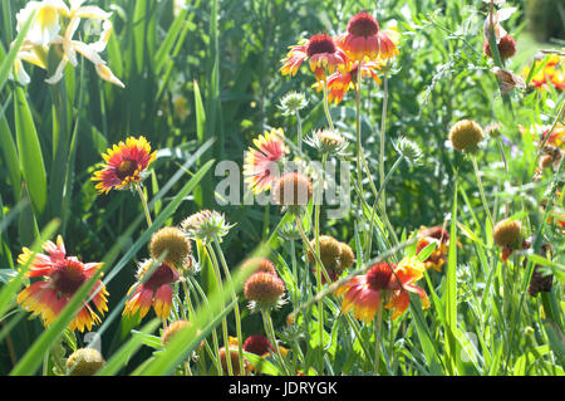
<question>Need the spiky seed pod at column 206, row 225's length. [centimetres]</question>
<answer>3.7 cm.</answer>
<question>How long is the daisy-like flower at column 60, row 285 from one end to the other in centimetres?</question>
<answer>7.9 cm.</answer>
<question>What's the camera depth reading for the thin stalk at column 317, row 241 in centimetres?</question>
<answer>78.8 cm.</answer>
